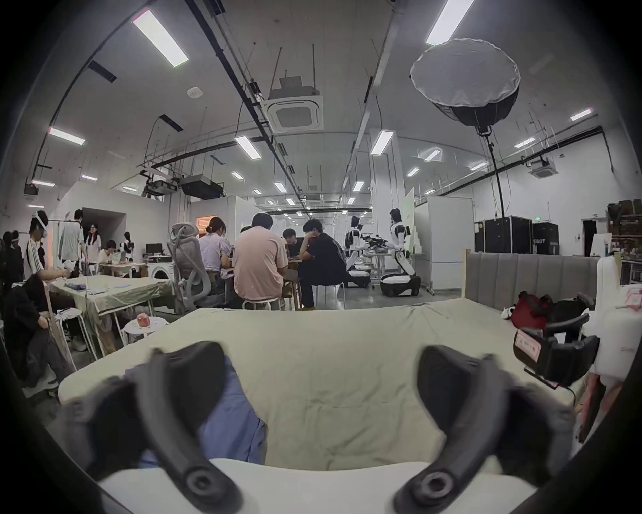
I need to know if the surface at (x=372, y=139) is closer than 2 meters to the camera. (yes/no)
no
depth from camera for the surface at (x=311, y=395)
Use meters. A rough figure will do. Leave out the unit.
0.44
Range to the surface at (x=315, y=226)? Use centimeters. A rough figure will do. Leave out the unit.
221
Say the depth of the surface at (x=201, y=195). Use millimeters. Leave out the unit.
6085
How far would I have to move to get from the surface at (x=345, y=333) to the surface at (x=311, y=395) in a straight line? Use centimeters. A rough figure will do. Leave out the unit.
44
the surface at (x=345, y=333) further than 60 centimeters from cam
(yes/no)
yes
